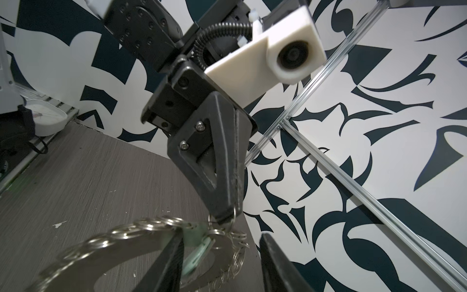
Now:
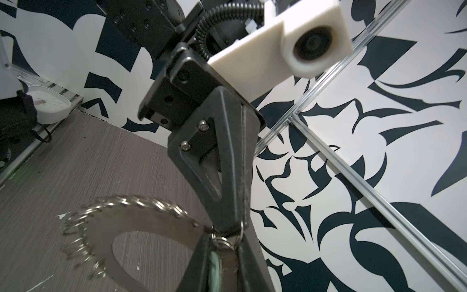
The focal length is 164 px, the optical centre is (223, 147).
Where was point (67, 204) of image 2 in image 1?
[62, 214]
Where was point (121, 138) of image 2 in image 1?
[116, 148]
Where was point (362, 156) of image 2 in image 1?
[349, 156]
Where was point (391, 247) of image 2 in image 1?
[382, 242]
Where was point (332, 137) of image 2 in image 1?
[321, 140]
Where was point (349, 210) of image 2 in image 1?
[341, 209]
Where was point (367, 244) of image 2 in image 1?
[359, 241]
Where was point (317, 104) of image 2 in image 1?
[305, 109]
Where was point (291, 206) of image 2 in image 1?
[286, 209]
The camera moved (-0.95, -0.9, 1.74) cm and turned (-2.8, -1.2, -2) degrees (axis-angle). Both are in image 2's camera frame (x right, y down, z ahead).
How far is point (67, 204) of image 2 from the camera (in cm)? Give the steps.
Match in image 1: (62, 214)
Lens distortion: small, but non-square pixels can throw off triangulation
Depth ≈ 33.7 cm
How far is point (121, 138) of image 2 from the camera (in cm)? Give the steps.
Match in image 1: (116, 148)
Lens distortion: small
Without the rotation = (116, 148) rotated by (2.8, 1.2, 2) degrees = (121, 136)
Shift in y = 136 − 138 = -2 px, too small to triangulate
Depth ≈ 54.8 cm
